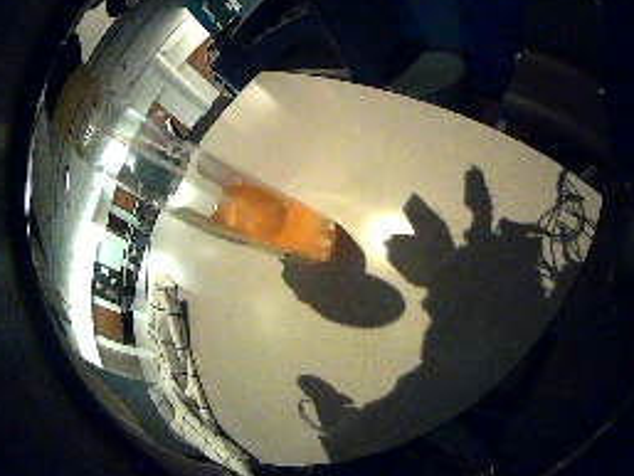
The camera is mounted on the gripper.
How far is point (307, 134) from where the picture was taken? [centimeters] It's roughly 20.9 centimeters from the lens.
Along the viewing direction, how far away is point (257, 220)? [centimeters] I'd say 8.8 centimeters.
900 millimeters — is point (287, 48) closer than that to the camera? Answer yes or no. no
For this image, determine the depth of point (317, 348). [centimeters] Its depth is about 13.8 centimeters.
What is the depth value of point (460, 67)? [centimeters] Somewhere near 46.6 centimeters.
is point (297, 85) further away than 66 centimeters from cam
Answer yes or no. no
